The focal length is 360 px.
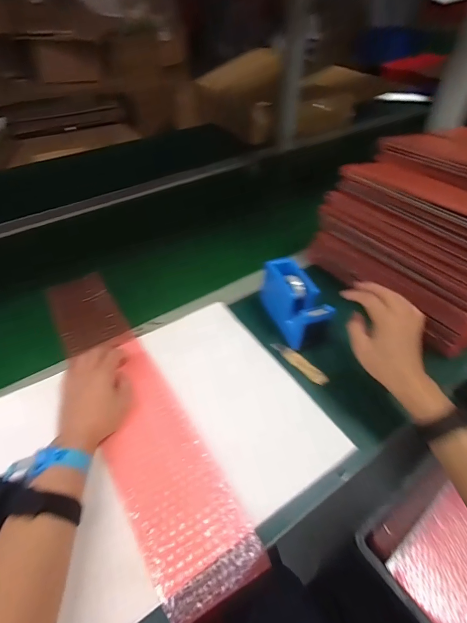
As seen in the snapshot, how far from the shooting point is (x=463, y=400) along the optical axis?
429 millimetres

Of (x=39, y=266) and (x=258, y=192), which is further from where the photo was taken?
(x=258, y=192)

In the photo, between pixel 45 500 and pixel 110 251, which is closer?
pixel 45 500

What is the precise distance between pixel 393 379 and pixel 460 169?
35.7cm

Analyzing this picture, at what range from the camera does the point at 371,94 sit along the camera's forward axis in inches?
55.96

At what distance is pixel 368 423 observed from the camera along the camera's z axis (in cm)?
47.9

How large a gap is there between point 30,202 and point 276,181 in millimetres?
1801

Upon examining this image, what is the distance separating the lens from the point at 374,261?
60.5cm

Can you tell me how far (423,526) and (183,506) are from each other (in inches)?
20.36

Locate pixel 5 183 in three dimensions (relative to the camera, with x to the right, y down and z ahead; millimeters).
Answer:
(-1346, -757, 1998)

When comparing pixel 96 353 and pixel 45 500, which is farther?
pixel 96 353

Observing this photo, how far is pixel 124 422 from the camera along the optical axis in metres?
0.44

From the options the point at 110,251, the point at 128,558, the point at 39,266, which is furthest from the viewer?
the point at 110,251

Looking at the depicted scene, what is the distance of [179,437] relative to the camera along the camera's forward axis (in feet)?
1.44

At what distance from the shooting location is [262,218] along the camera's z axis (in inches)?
38.15

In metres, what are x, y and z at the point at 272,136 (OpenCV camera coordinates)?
(0.119, -0.547, 1.113)

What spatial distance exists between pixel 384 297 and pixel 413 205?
168 millimetres

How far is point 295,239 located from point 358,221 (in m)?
0.35

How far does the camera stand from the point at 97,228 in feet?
2.98

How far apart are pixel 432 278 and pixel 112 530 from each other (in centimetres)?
52.3

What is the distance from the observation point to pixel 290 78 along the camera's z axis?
0.97 m

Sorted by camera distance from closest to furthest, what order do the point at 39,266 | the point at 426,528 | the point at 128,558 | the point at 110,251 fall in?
the point at 128,558 < the point at 426,528 < the point at 39,266 < the point at 110,251

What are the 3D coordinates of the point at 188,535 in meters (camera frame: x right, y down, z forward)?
(-0.046, 0.223, 0.370)
